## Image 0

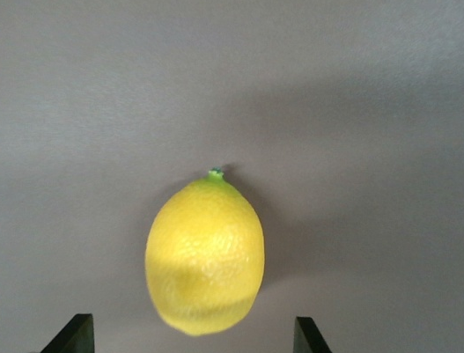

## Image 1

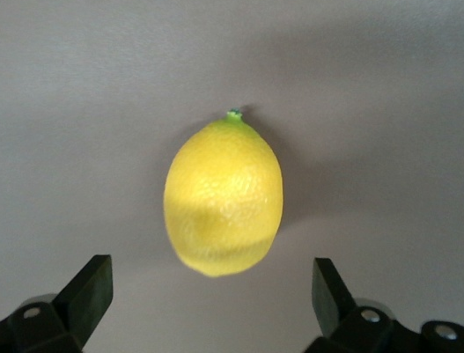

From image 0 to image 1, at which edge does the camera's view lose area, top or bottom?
top

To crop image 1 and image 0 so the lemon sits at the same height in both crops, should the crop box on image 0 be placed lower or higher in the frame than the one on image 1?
lower

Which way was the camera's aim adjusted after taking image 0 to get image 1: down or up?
down

